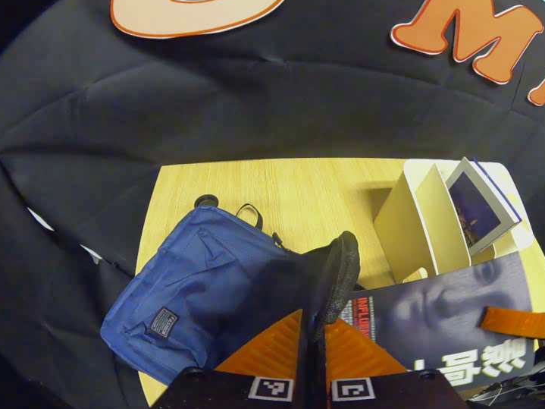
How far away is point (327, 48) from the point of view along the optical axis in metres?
0.310

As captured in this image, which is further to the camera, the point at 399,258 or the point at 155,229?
the point at 155,229

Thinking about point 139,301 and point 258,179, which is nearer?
point 139,301

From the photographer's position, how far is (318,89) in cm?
40.7

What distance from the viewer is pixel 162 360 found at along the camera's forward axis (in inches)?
8.98

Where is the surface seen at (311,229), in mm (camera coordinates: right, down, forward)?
(83, 61, 514)

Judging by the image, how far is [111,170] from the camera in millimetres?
541

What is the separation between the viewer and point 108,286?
26.83 inches

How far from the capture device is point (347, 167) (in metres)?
0.639

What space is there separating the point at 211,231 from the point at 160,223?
24.4 cm

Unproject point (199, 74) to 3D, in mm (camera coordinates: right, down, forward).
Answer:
(-134, -254, 354)

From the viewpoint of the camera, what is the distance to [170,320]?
0.268 metres

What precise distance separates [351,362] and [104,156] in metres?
0.652

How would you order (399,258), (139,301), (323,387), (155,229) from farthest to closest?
(155,229)
(399,258)
(139,301)
(323,387)

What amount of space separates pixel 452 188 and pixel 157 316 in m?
0.559

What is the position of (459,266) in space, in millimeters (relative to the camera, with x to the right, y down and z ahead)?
(329, 126, 324)

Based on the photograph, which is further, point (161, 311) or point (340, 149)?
point (340, 149)

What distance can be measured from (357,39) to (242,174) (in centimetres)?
44.6

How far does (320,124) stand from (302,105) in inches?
3.20

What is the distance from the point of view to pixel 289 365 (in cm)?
7.8

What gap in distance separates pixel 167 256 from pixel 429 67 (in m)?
0.587

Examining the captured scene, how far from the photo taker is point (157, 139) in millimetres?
509

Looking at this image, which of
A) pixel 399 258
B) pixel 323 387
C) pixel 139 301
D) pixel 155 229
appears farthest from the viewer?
pixel 155 229
